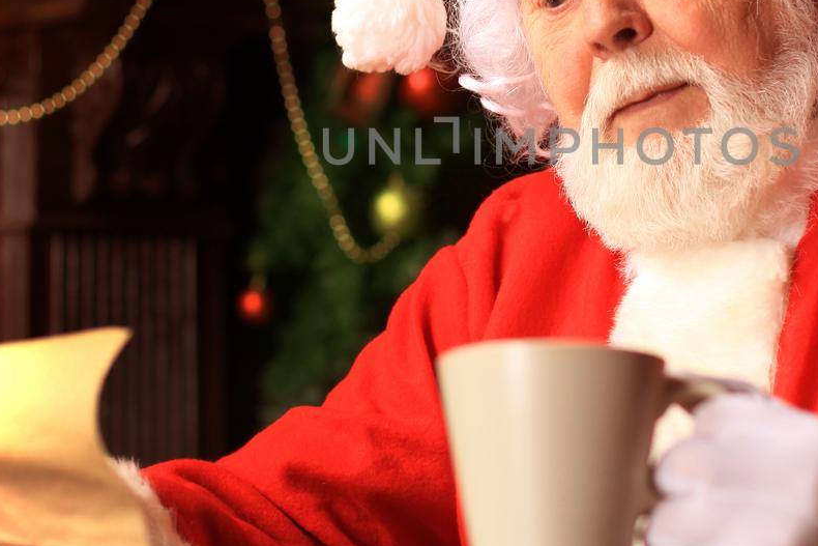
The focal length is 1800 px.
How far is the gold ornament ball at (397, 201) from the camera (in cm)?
352.5
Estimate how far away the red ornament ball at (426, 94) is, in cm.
354.7
